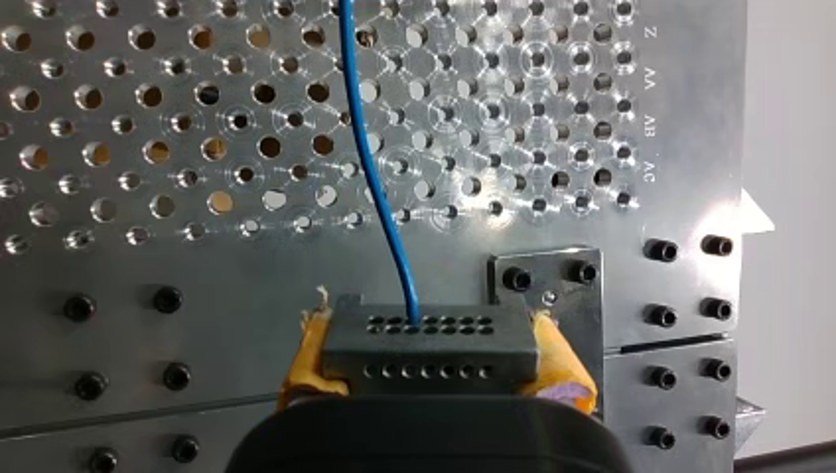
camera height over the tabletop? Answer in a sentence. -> The camera is 9.3 inches above the tabletop.
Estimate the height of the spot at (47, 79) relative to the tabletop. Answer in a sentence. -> Relative to the tabletop, the height of the spot at (47, 79) is 0.0 inches.
